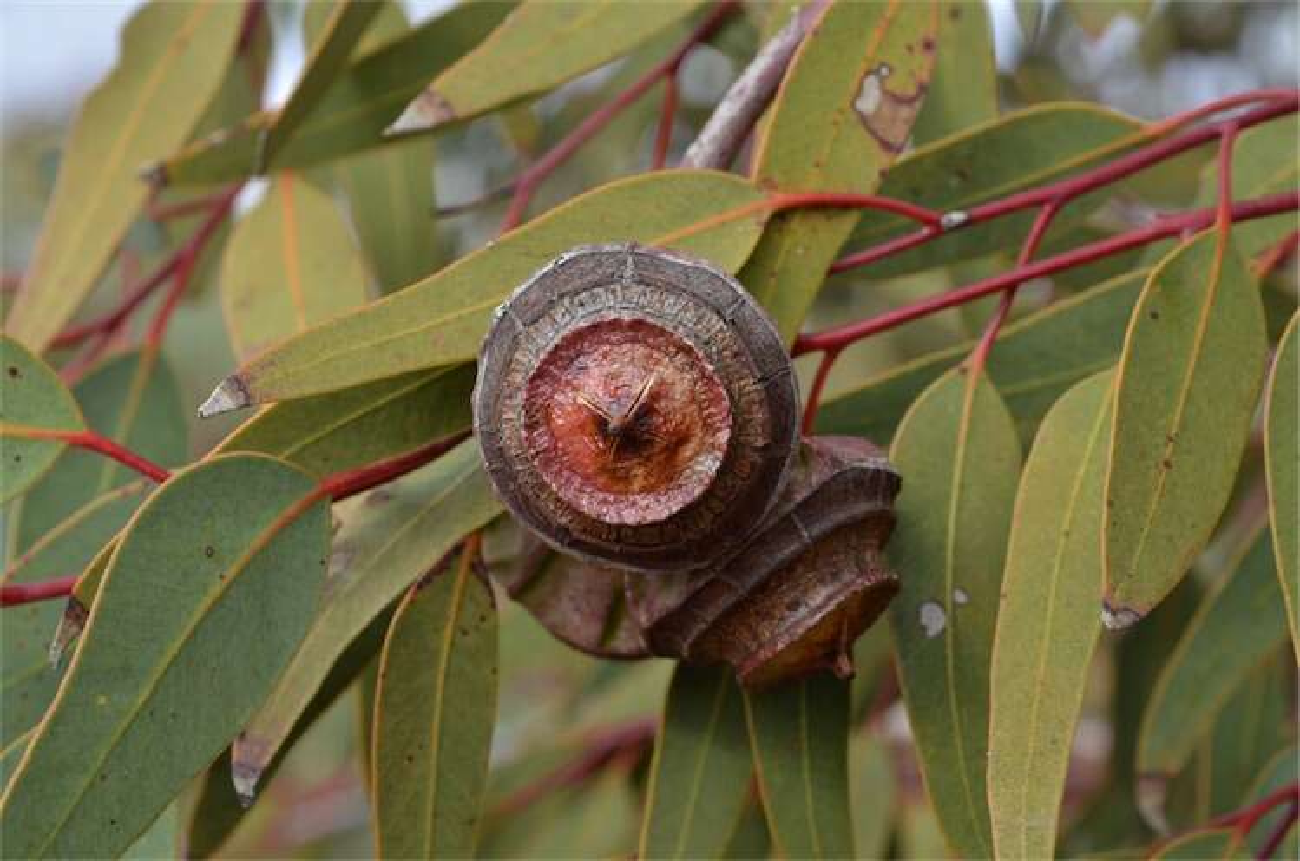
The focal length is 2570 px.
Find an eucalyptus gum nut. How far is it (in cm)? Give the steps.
Location: (637, 408)
Opposite edges: (530, 280), (745, 544)
Span in the image = sqrt((745 - 530)^2 + (544 - 280)^2) = 340 px
Actual span ≈ 4.6 cm
Distance = focal length * actual span / span in the image = 2570 * 4.6 / 340 = 34.8 cm
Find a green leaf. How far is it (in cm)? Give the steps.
Location: (490, 280)
Opposite edges: (209, 405), (750, 186)
Span in the image = sqrt((750 - 209)^2 + (405 - 186)^2) = 584 px
Actual span ≈ 8.6 cm
Distance = focal length * actual span / span in the image = 2570 * 8.6 / 584 = 37.8 cm
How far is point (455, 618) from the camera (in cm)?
40.6
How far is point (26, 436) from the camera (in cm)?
39.7
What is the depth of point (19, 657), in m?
0.418
